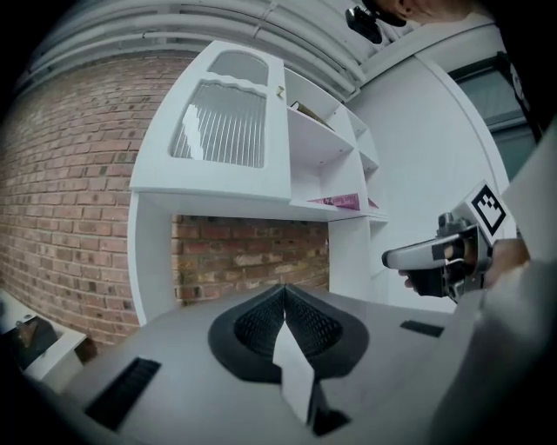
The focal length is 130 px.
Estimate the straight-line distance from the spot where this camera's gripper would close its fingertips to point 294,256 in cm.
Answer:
55.7

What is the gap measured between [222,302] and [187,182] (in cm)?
19.7

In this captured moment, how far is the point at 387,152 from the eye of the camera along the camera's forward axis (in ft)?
2.650

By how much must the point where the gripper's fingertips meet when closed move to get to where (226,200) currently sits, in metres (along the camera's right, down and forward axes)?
(-0.113, -0.095, 0.131)

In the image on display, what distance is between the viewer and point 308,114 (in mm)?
377

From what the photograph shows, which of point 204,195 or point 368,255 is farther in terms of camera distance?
point 368,255

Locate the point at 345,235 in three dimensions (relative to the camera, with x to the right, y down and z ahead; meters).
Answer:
(0.303, 0.063, 0.578)

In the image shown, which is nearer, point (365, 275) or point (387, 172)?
point (365, 275)

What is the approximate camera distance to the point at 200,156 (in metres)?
0.202

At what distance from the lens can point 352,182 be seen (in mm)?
536

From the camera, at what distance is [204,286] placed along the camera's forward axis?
435 mm

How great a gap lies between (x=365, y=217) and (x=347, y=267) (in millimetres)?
242

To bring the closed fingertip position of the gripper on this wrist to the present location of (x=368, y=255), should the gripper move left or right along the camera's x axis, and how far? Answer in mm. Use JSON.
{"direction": "right", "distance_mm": 351}

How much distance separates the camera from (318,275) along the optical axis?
2.354ft

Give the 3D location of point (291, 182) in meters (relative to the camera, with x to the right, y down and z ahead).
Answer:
(0.047, -0.189, 0.610)

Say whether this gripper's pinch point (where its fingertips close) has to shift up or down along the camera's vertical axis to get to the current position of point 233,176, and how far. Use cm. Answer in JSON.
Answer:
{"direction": "up", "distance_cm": 13.4}

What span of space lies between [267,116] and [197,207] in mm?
284

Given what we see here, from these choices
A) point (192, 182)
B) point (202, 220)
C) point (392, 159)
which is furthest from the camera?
point (392, 159)

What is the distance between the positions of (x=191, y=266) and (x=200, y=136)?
0.438m

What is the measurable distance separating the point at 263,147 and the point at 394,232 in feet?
3.357

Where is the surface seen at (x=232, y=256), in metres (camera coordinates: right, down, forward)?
(-0.196, 0.143, 0.504)

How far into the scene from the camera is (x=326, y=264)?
0.760m

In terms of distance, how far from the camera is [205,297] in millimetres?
432

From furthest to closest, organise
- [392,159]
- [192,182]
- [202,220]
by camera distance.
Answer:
[392,159] > [202,220] > [192,182]

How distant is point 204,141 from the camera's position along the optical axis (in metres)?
0.208

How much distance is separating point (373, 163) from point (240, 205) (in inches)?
29.98
